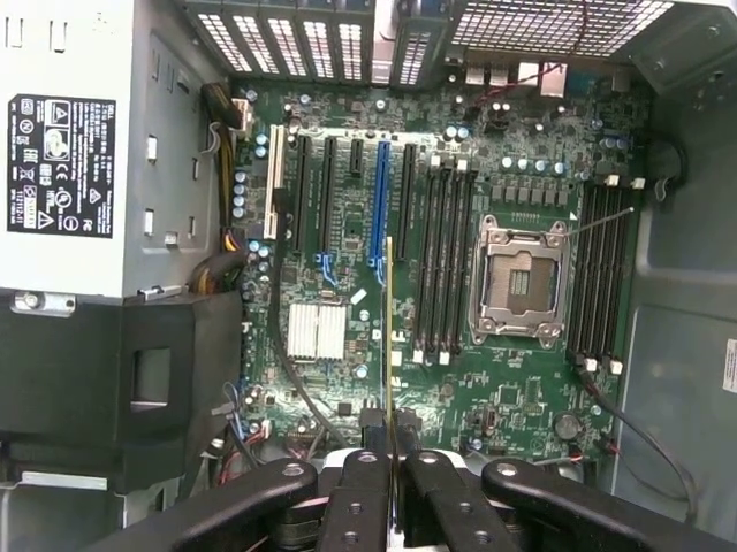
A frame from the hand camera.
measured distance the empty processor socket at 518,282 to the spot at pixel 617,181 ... 10.5 cm.
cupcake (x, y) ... Cupcake not visible.
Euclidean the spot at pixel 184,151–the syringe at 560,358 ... Not in this picture.
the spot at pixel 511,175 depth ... 35.6 cm.
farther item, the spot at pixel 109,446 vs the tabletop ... No tabletop visible.
